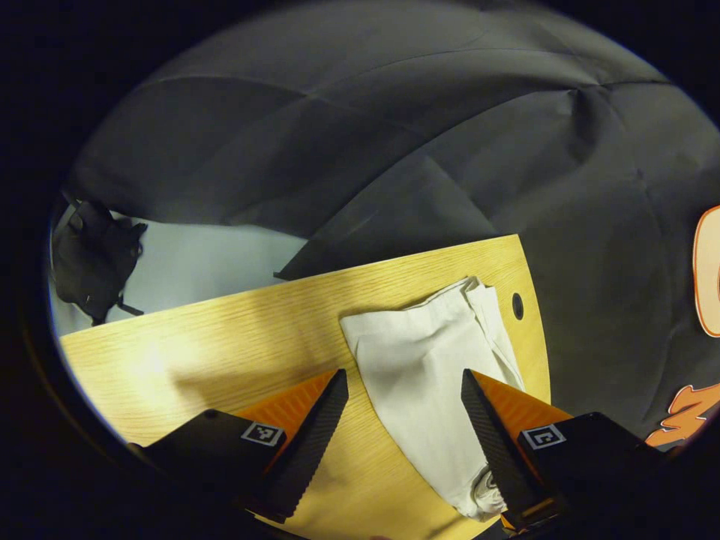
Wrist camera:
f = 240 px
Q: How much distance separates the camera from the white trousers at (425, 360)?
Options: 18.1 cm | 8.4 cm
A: 18.1 cm
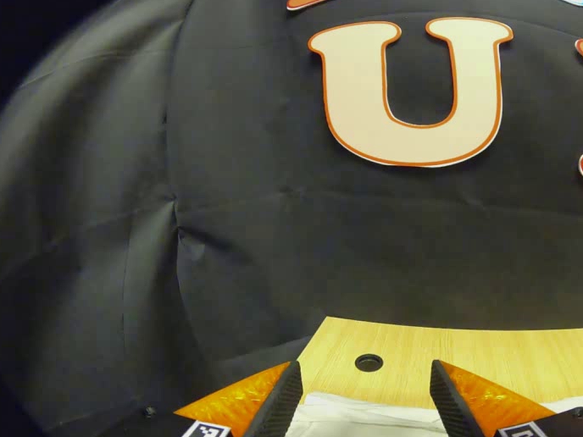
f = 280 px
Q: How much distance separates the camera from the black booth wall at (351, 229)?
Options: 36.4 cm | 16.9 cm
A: 36.4 cm
